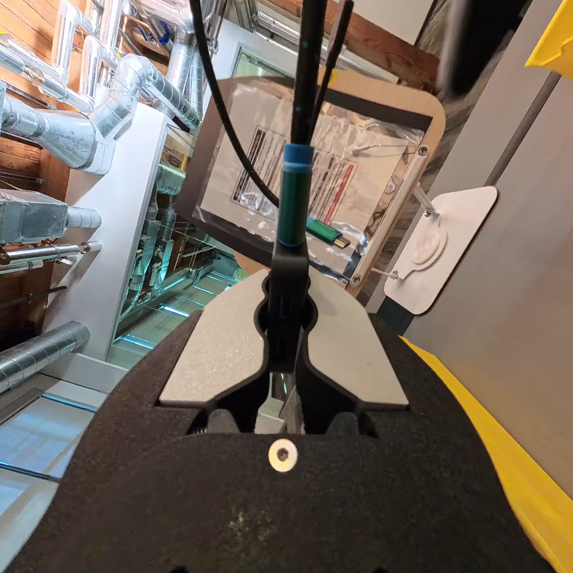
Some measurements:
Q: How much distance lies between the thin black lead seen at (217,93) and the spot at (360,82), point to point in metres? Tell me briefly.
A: Roughly 0.326m.
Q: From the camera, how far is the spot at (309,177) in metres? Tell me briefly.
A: The depth is 0.083m.
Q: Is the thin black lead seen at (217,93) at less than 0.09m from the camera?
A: nope
